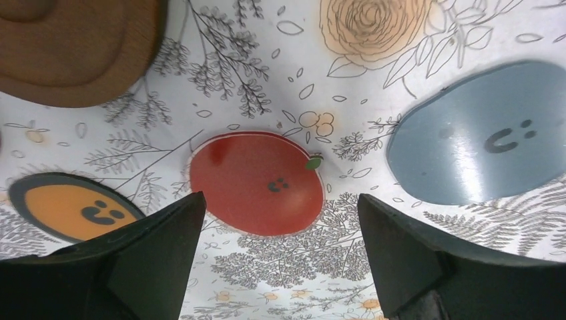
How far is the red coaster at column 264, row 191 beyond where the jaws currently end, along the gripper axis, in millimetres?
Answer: 15 millimeters.
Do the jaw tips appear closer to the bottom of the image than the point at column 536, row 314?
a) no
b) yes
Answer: a
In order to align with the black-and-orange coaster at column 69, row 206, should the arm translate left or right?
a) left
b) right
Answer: a
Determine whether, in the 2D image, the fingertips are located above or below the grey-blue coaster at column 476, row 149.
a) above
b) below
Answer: b
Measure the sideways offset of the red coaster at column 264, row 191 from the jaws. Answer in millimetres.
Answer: 9 millimeters left.
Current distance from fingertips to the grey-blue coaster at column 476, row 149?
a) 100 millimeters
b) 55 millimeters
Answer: a
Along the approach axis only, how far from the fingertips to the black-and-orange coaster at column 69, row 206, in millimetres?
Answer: 18 millimeters.
